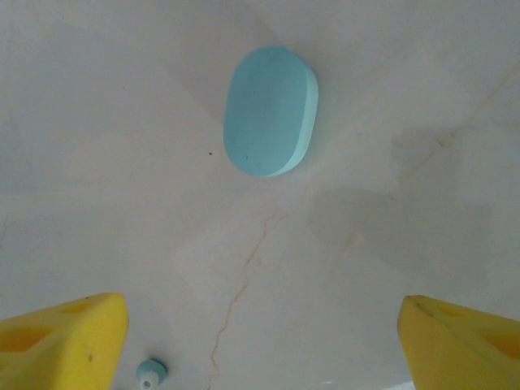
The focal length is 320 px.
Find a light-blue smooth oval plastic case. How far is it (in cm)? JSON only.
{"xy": [270, 110], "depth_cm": 14.2}
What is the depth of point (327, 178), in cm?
16.0
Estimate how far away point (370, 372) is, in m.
0.161
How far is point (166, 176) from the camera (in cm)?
20.6
